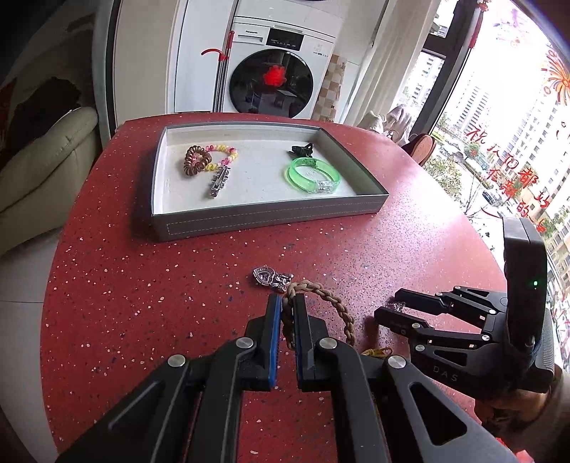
### Give me the depth of the surface at (x=255, y=200). Answer in a sentence.
The camera is 25.1 cm from the surface at (x=255, y=200).

### I need to know if the surface at (x=184, y=139) is closer than 10 cm to the camera.
No

### What is the distance between the camera and the surface at (x=229, y=77)? Tell me briefly.
90.7 cm.

### Is the surface at (x=150, y=353) nearer the camera than the surface at (x=322, y=194), or is it the reverse? Answer in a sentence.
It looks like the surface at (x=150, y=353) is nearer.

### The surface at (x=341, y=73) and the surface at (x=175, y=320): which one is nearer to the camera? Answer in a sentence.
The surface at (x=175, y=320) is closest.

### how far is the surface at (x=229, y=77) from the surface at (x=322, y=194) in real life
Answer in a sentence.
The distance is about 109.4 cm.

### Quick check: how far is the surface at (x=341, y=73) from the surface at (x=184, y=139)? Tell me briefly.
Approximately 132.8 cm.

